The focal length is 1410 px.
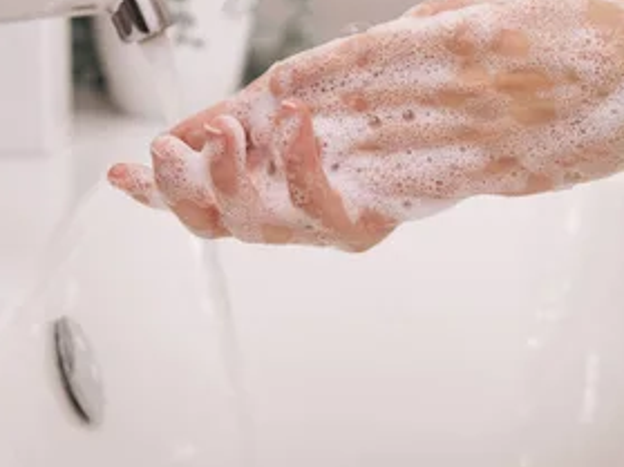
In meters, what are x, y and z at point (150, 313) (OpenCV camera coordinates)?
(-0.08, 0.04, 0.74)

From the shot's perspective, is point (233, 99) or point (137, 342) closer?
point (233, 99)

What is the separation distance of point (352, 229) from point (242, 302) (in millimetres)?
293

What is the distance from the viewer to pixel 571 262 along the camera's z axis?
2.67ft

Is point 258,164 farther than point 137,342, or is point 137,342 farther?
point 137,342

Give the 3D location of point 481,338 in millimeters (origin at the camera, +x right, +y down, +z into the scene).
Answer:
(91, 56, 772)

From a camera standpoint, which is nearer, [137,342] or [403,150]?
[403,150]

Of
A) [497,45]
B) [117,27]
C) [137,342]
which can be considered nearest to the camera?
[497,45]

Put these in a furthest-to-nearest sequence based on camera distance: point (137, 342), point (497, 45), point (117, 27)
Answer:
point (137, 342), point (117, 27), point (497, 45)

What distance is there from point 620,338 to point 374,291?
0.15 metres

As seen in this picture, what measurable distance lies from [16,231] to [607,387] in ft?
1.00

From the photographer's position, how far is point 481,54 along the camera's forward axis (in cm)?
48

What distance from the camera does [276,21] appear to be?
1422 millimetres

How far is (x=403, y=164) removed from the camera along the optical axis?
500 mm

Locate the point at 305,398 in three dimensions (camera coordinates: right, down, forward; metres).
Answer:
(0.00, 0.08, 0.72)

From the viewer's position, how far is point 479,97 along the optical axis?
49 centimetres

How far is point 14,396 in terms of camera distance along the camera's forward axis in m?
0.57

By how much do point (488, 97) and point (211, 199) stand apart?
10 cm

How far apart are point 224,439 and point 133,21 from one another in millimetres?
214

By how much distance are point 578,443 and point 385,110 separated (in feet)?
0.81

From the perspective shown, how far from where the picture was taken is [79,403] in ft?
2.02

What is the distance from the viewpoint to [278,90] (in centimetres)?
51

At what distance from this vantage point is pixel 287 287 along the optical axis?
80cm
